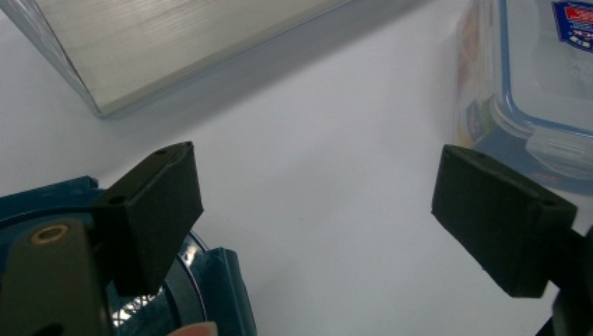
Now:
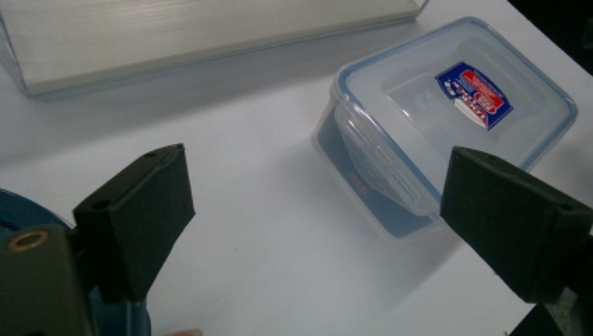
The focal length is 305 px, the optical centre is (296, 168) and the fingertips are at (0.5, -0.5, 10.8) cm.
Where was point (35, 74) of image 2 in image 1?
[103, 98]
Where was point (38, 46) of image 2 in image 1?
[100, 73]
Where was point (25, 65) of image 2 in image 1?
[94, 91]
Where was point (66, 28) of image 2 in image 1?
[117, 52]
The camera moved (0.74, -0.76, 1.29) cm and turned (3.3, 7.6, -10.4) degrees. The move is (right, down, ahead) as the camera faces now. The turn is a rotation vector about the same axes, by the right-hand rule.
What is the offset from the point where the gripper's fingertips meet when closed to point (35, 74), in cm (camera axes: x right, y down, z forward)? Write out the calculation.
Same point in image 1: (103, 98)
Lens distortion: small
Corrected for the turn = (103, 98) rotated by (-3.3, -7.6, 10.4) degrees = (61, 70)
Shift in x = 61 − 35 = 26 px
Pixels from centre = 61 − 296 = -235 px
Depth = (focal length × move right − pixels from centre × move ahead) / shift = (305 × 0.74 − (-235) × 1.29) / 26 = (225.7 − (-303.15)) / 26 = 528.85 / 26 = 20.3 cm
Right of the camera ≈ -17.6 cm
Down from the camera ≈ -6.3 cm
Offset = (right, down, depth) − fingertips = (-17.6, -6.3, 20.3) − (0.5, -0.5, 10.8) = (-18.1, -5.8, 9.5) cm
Would the fingertips close on that exact spot? no
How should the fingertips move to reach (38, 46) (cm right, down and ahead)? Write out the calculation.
Same point in image 1: (100, 73)
Lens distortion: small
Corrected for the turn = (100, 73) rotated by (-3.3, -7.6, 10.4) degrees = (64, 44)
Shift in x = 64 − 38 = 26 px
Pixels from centre = 64 − 296 = -232 px
Depth = (focal length × move right − pixels from centre × move ahead) / shift = (305 × 0.74 − (-232) × 1.29) / 26 = (225.7 − (-299.28)) / 26 = 524.98 / 26 = 20.2 cm
Right of the camera ≈ -17.3 cm
Down from the camera ≈ -8.1 cm
Offset = (right, down, depth) − fingertips = (-17.3, -8.1, 20.2) − (0.5, -0.5, 10.8) = (-17.8, -7.6, 9.4) cm
Would the fingertips close on that exact spot? no
